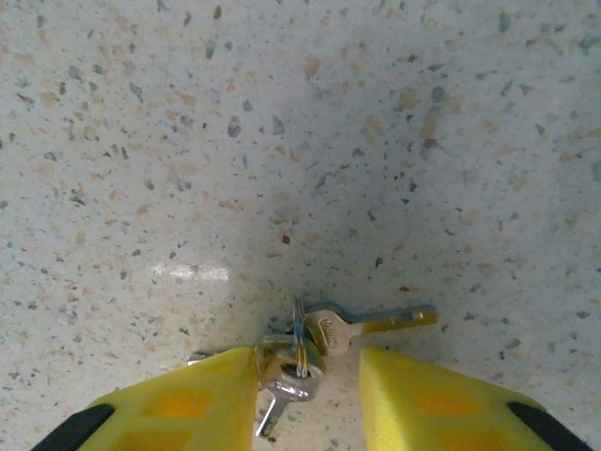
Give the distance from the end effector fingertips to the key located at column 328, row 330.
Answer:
The key located at column 328, row 330 is located 0.4 inches from the end effector's fingertips.
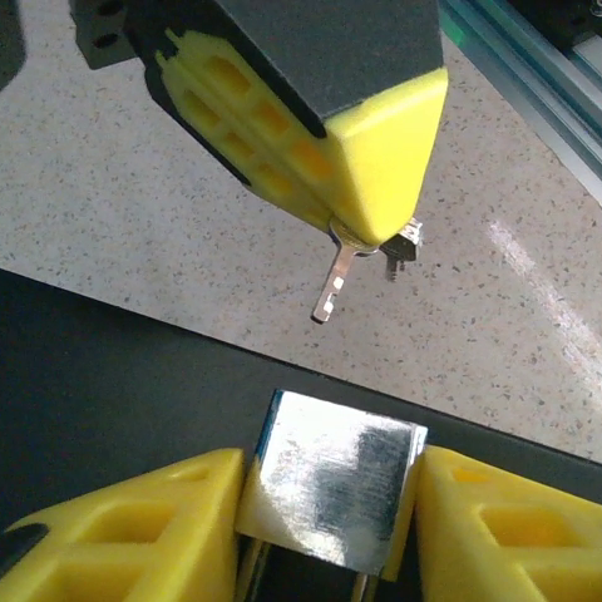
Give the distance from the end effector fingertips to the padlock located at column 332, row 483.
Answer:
The padlock located at column 332, row 483 is located 0.4 inches from the end effector's fingertips.
